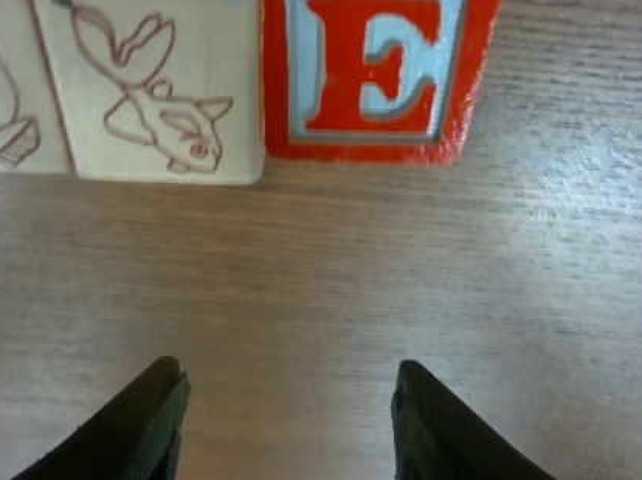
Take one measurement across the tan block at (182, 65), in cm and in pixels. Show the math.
True span ≈ 2.9 cm
Endpoints: (52, 66), (258, 65)
Span in pixels = √((258 − 52)² + (66 − 65)²) = 206 px
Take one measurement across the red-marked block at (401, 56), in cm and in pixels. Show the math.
True span ≈ 3.0 cm
Endpoints: (263, 37), (481, 68)
Span in pixels = √((481 − 263)² + (68 − 37)²) = 220 px
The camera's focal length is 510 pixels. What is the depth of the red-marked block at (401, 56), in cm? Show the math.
Depth = focal length × true span / span in pixels = 510 × 3.0 / 220 = 7.0 cm
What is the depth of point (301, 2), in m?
0.064
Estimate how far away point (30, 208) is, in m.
0.122
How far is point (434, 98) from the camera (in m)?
0.071
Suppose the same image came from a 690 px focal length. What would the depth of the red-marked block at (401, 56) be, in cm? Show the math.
Depth = focal length × true span / span in pixels = 690 × 3.0 / 220 = 9.4 cm
